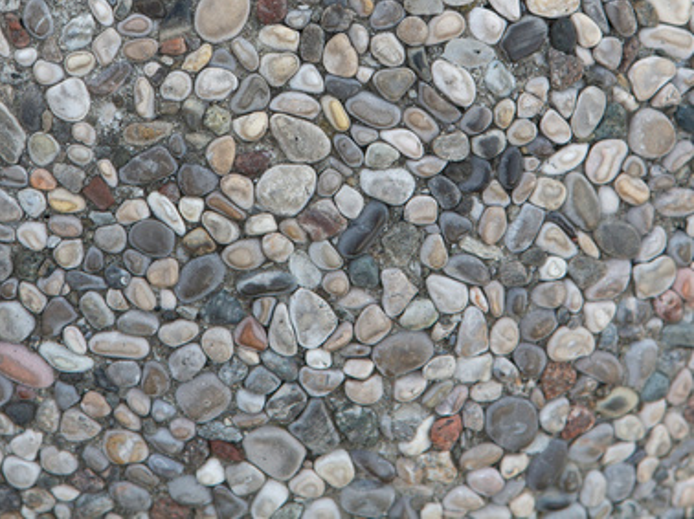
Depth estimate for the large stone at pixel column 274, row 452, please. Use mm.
514 millimetres

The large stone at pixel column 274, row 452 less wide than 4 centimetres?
yes

